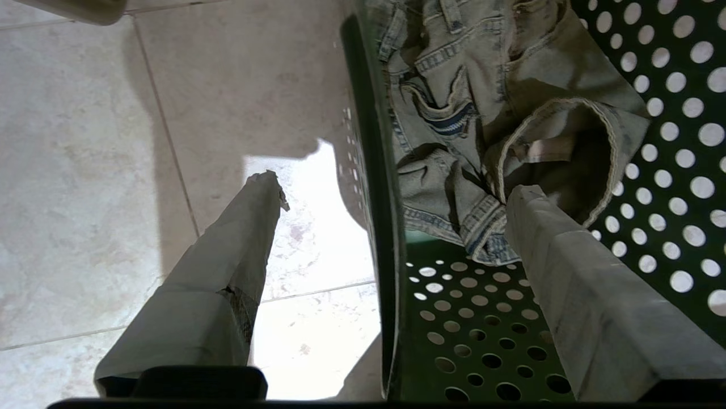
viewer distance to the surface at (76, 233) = 16.7 in
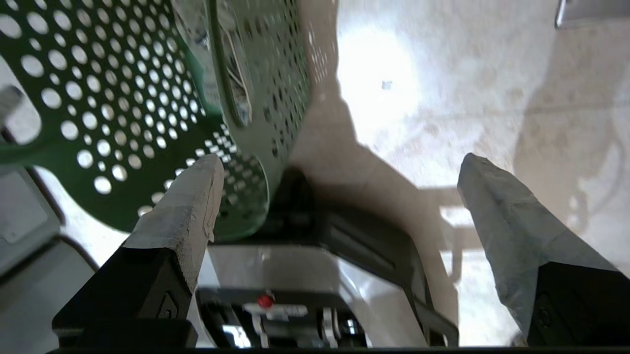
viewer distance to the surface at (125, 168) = 18.2 in
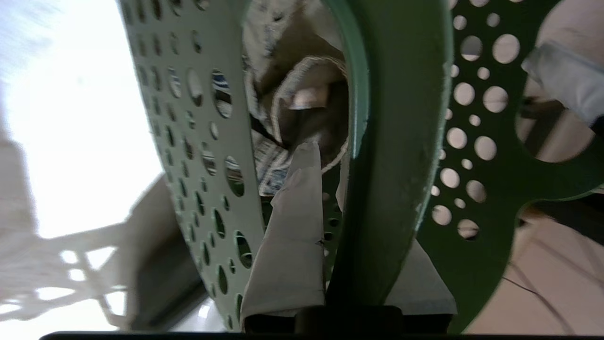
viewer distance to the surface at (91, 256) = 21.0 in
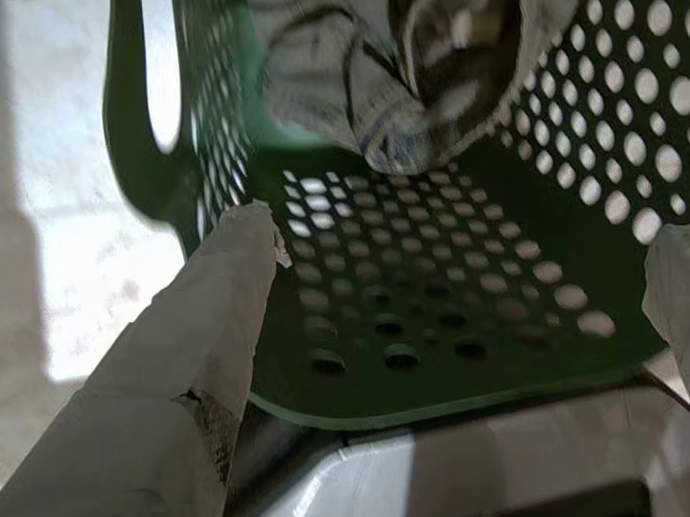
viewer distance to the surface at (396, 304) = 14.0 in
